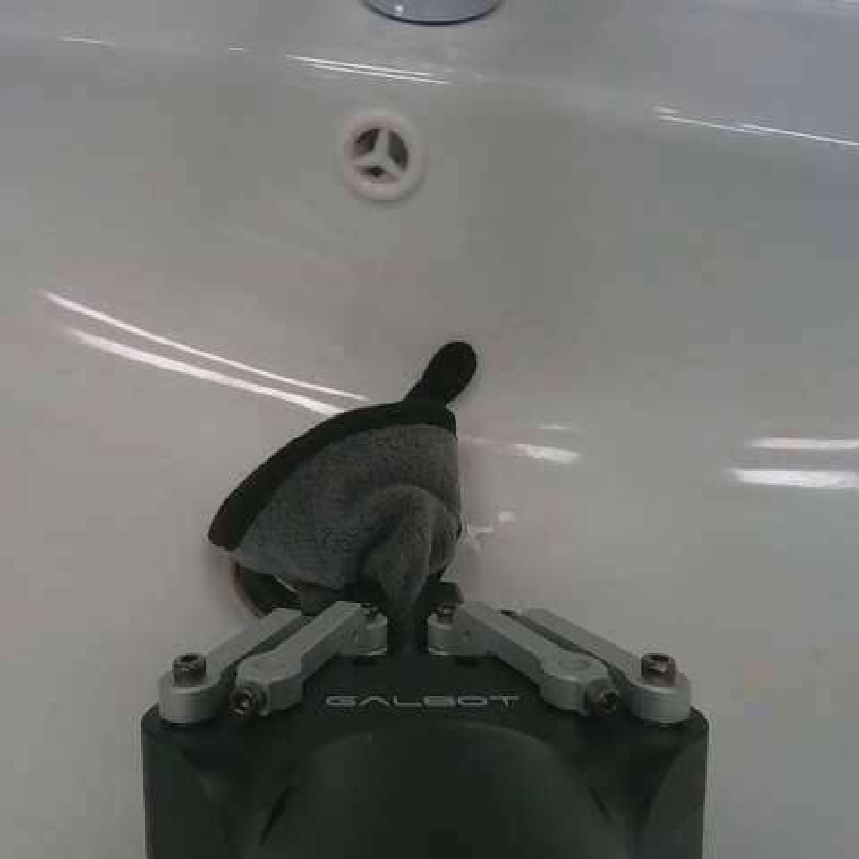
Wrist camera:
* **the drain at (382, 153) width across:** 2.7cm
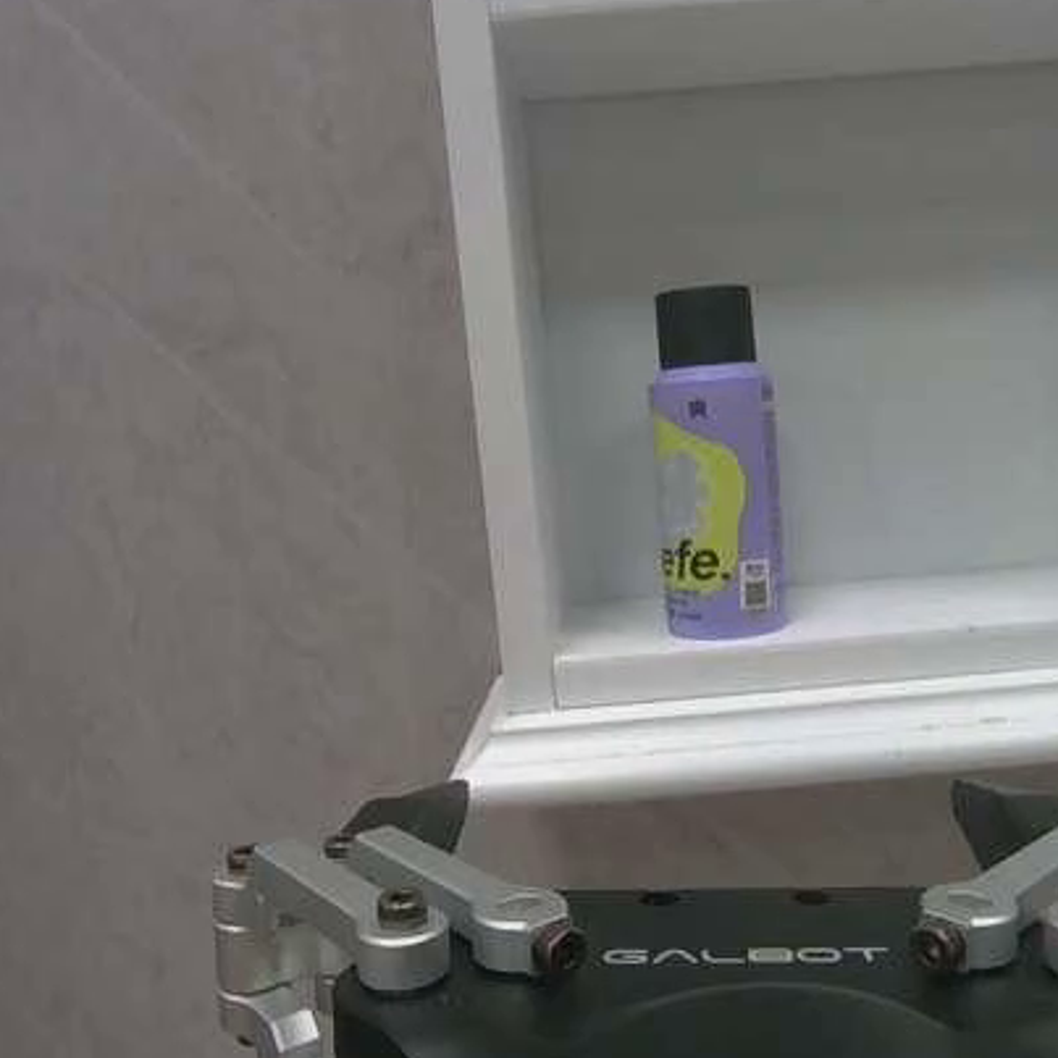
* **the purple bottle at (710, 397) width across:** 3.9cm
